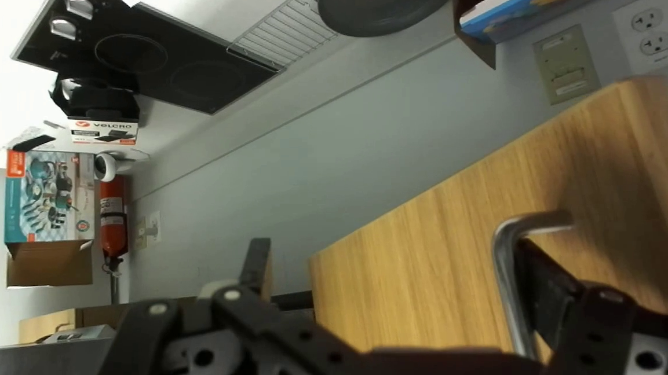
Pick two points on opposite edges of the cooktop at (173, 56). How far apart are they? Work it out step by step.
Physical span ≈ 49.3 cm
Opposite edges: (36, 19), (264, 82)
Apparent span = √((264 - 36)² + (82 - 19)²) = 237 px
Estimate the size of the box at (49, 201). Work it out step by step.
Physical span ≈ 42.6 cm
Opposite edges: (49, 151), (49, 285)
Apparent span = 285 - 151 = 134 px
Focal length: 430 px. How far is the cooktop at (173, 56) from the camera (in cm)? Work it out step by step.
Distance from the camera = focal length × physical span / apparent span = 430 × 49.3 / 237 = 89.4 cm
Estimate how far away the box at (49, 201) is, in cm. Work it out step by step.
Distance from the camera = focal length × physical span / apparent span = 430 × 42.6 / 134 = 136.7 cm
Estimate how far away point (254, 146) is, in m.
1.20
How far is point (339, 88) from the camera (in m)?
1.01
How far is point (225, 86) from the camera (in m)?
1.08
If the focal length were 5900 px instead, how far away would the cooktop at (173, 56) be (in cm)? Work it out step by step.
Distance from the camera = focal length × physical span / apparent span = 5900 × 49.3 / 237 = 1227.3 cm
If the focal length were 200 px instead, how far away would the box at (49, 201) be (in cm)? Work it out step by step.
Distance from the camera = focal length × physical span / apparent span = 200 × 42.6 / 134 = 63.6 cm
